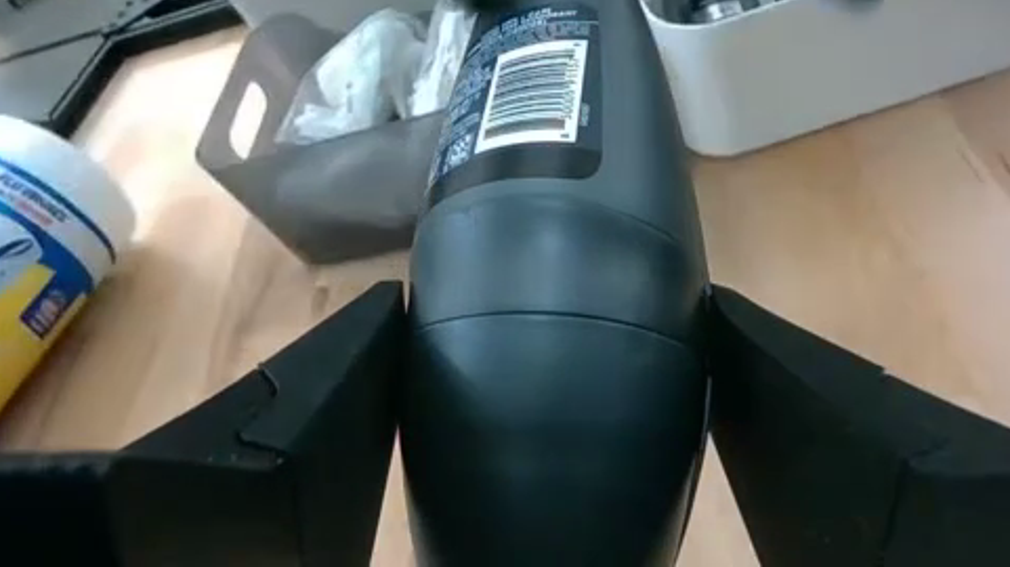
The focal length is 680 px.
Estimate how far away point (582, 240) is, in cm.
8.7
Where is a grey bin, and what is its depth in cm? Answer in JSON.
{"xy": [334, 192], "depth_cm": 32.0}
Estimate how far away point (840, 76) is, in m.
0.293
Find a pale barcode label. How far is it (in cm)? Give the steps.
Position in the image: (534, 101)
Edges: (490, 92), (580, 102)
Apparent size = sqrt((580 - 490)^2 + (102 - 92)^2) = 91 px
Actual size ≈ 1.4 cm
Distance = focal length * actual size / apparent size = 680 * 1.4 / 91 = 10.5 cm
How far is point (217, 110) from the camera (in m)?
0.339
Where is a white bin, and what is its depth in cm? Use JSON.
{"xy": [819, 59], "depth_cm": 28.4}
